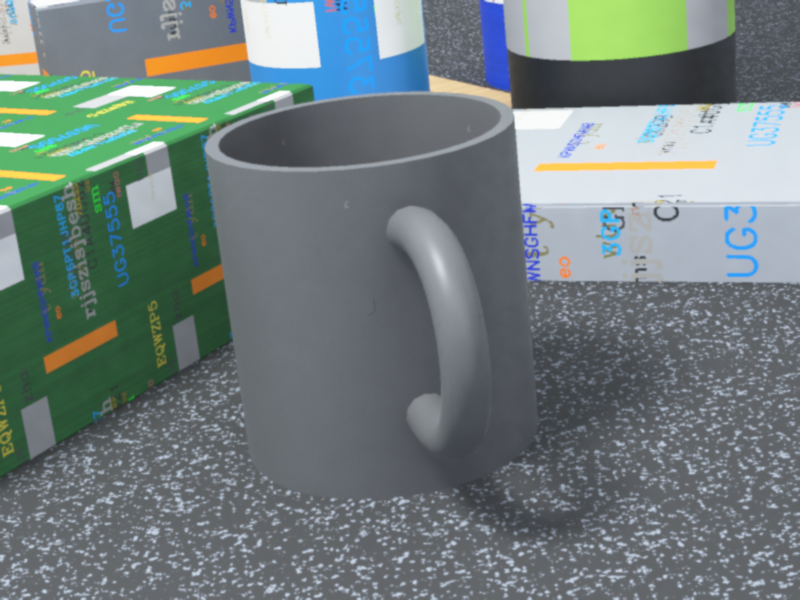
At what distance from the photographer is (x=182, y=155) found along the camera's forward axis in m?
0.422

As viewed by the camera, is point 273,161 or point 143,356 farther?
point 143,356

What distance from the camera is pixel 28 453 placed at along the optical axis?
1.260ft

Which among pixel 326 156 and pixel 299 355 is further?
pixel 326 156

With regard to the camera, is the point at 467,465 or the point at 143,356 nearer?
the point at 467,465

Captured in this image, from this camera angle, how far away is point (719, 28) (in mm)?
580

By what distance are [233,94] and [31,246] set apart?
0.355 ft

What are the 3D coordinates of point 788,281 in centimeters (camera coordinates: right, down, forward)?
(11.1, -0.5, 44.9)

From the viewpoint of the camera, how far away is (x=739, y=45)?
2.505 ft

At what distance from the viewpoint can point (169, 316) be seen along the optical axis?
0.424m

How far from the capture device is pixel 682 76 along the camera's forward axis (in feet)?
1.883

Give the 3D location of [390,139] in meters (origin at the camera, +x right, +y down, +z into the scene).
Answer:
(-0.002, -0.040, 0.389)

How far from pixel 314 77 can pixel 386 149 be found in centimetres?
16.8

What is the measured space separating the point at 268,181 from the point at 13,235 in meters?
0.078

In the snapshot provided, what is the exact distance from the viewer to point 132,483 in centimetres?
36.9

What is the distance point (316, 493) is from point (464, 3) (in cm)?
65.0

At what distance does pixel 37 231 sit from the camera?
0.379 metres
